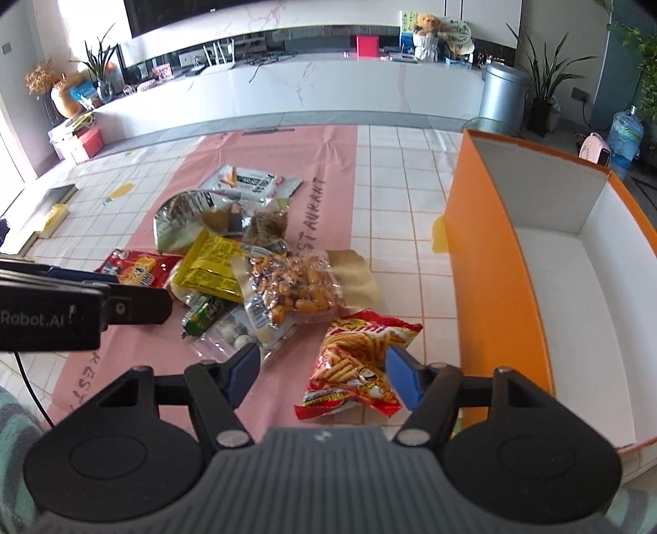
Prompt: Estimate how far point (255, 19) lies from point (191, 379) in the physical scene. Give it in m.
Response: approx 1.986 meters

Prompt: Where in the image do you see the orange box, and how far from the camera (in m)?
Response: (497, 263), 0.184 meters

